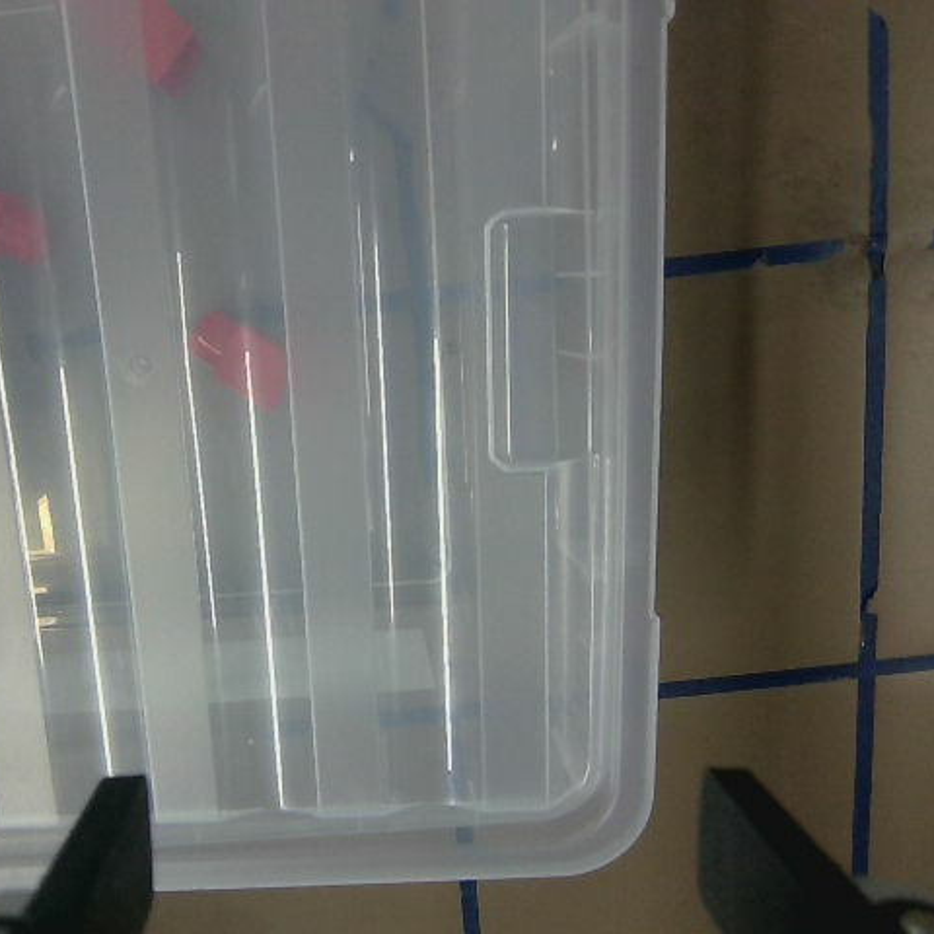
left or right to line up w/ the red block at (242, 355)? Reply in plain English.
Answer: Hmm, left.
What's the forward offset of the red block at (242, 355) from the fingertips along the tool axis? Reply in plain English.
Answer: It's 0.228 meters.
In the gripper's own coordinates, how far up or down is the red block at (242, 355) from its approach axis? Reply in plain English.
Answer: Target offset 0.085 meters up.
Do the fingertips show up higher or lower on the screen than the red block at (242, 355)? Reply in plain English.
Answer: The fingertips are lower in the camera image.
